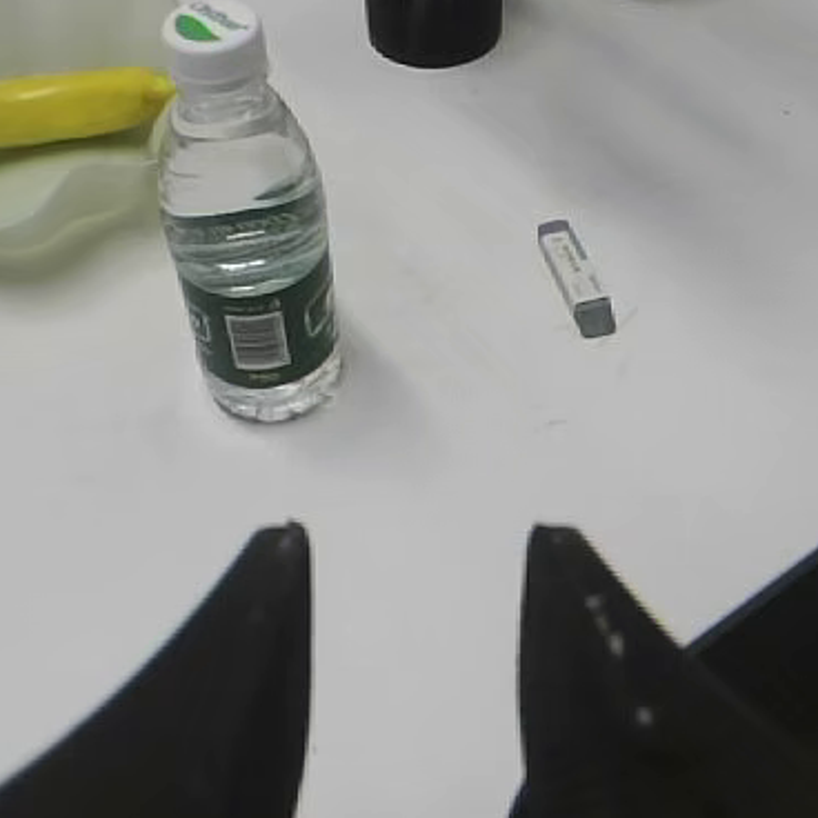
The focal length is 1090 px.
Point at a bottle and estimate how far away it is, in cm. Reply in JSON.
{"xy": [243, 196], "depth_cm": 36.5}
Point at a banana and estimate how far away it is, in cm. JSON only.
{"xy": [16, 112], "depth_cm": 54.3}
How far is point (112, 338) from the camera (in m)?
0.482
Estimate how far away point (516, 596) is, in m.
0.389
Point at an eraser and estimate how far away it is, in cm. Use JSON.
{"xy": [563, 252], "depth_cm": 49.3}
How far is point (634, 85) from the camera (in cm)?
59.1
